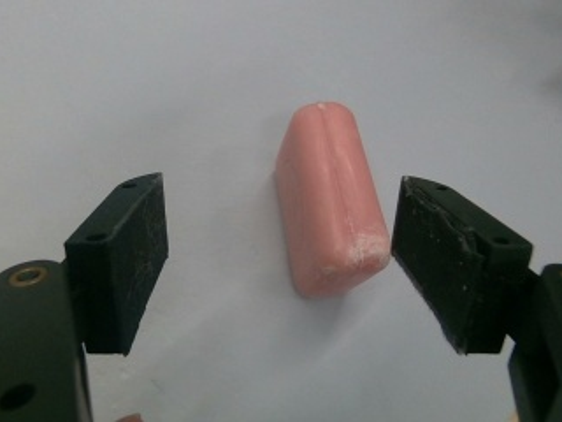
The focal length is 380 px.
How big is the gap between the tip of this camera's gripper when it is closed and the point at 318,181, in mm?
48

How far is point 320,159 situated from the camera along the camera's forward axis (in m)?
0.16

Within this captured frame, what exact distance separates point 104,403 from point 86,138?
0.13 m

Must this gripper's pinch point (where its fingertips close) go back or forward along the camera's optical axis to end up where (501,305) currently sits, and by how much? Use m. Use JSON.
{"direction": "back", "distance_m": 0.029}

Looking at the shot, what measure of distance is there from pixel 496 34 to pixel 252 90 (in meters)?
0.20

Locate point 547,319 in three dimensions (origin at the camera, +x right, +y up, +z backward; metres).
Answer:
(0.045, -0.018, -0.067)

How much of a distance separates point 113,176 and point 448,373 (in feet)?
0.62

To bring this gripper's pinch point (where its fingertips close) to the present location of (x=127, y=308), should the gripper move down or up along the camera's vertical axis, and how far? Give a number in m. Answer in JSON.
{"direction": "down", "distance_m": 0.025}

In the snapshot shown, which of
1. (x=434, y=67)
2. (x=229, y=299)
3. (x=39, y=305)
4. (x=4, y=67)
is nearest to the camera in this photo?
(x=39, y=305)

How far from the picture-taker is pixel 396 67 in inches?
10.33

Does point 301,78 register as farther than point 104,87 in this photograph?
Yes

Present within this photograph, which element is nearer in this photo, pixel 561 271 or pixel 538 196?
pixel 561 271

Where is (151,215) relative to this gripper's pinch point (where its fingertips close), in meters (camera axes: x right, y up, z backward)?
(-0.031, -0.006, 0.012)

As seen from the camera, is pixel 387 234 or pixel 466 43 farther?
pixel 466 43

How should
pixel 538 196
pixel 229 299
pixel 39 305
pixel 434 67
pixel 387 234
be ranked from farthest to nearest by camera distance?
pixel 434 67
pixel 538 196
pixel 229 299
pixel 387 234
pixel 39 305

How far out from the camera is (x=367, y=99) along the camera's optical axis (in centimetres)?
24.6

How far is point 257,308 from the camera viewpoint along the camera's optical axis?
0.18 metres

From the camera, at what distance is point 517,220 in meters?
0.23

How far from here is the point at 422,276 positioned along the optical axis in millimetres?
97

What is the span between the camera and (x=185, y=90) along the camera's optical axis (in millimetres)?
223

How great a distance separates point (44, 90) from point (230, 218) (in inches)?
5.12

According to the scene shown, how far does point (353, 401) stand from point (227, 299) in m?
0.07

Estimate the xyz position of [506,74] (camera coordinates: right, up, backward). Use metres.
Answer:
(0.160, 0.097, -0.281)

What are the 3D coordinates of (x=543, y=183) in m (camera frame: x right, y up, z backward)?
(0.161, 0.017, -0.244)

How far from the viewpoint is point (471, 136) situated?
249 mm

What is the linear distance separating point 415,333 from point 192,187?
0.13 metres

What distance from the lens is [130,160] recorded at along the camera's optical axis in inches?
7.76
